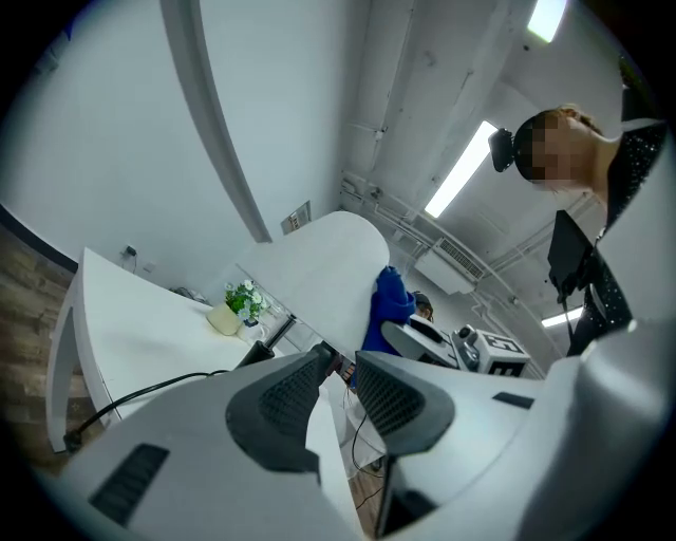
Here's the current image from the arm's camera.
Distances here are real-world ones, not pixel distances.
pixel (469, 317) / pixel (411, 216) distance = 2.311 m
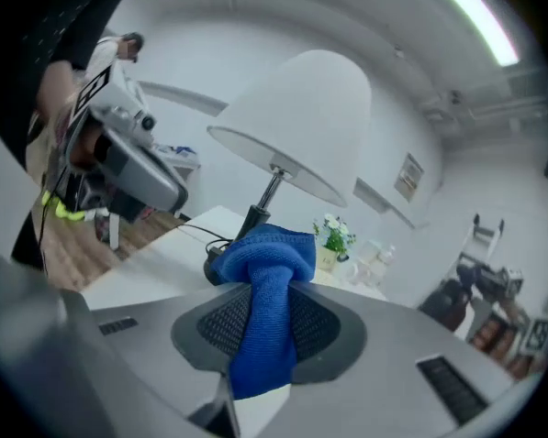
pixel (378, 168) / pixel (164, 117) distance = 2.789 m
